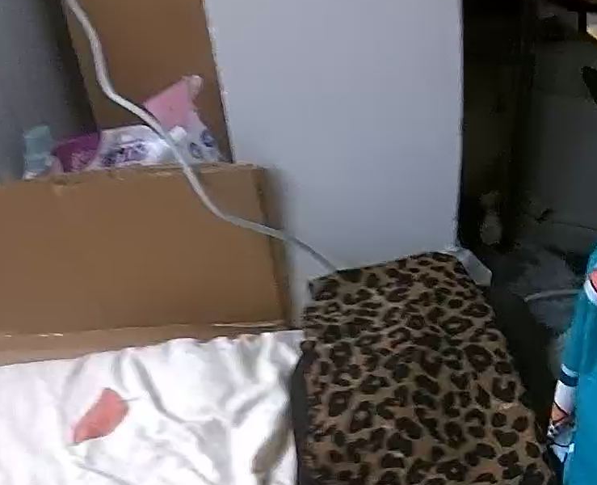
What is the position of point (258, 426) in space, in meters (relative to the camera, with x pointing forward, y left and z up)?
(0.575, 0.037, -0.180)

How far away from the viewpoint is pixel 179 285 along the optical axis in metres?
0.706

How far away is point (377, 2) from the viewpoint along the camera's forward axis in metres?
0.531

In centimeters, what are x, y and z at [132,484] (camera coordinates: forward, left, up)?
(53.8, 16.0, -23.4)

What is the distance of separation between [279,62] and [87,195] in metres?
0.253

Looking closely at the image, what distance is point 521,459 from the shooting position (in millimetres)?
457

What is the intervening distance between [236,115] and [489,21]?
1.230 feet

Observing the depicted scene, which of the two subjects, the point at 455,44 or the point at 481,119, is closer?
the point at 455,44

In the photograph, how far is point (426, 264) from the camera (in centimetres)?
64.4

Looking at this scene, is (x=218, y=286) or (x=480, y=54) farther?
(x=480, y=54)

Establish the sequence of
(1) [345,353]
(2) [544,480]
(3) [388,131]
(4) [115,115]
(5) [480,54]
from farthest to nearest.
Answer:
(4) [115,115] → (5) [480,54] → (3) [388,131] → (1) [345,353] → (2) [544,480]

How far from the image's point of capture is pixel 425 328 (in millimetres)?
556

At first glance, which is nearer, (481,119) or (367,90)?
(367,90)

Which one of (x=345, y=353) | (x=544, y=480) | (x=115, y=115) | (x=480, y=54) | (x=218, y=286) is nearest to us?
(x=544, y=480)

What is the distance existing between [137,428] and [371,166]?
1.205 ft

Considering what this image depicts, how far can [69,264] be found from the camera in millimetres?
703

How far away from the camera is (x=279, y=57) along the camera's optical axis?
0.561m

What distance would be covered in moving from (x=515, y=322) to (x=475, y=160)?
0.339 m

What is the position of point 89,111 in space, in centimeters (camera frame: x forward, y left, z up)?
(92.8, 33.0, 22.3)

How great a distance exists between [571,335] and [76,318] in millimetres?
599

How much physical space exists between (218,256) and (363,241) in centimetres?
16.3

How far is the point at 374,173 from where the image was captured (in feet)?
2.061

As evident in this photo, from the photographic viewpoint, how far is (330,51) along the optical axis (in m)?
0.558
